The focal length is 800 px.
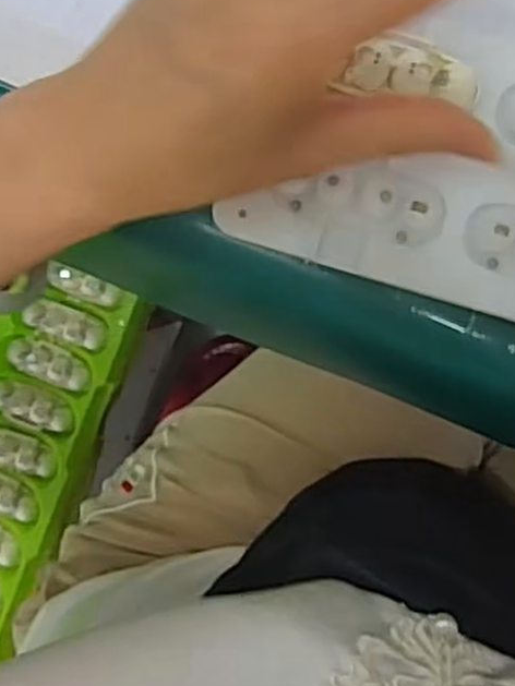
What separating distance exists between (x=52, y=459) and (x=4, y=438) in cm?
3.7

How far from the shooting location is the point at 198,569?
43.6cm

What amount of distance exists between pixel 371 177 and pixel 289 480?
20.8cm

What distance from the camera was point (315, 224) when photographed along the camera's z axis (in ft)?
0.943

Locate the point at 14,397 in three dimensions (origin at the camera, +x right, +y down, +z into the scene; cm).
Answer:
(-17.0, 3.5, 58.4)

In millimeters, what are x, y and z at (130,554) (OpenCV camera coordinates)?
(-68, 110, 464)

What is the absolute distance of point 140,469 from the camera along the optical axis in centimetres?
49.8

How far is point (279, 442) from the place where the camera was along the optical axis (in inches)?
17.74

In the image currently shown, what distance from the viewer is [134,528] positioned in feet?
1.558

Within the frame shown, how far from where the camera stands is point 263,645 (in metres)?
0.303

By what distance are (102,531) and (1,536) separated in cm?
13.5

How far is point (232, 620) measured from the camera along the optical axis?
307 mm

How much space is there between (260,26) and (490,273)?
0.146 meters

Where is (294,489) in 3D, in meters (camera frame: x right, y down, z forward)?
(0.019, 0.073, 0.442)

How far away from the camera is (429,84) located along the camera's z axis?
0.270m

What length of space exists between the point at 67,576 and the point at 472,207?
1.026ft

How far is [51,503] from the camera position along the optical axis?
1.889 feet
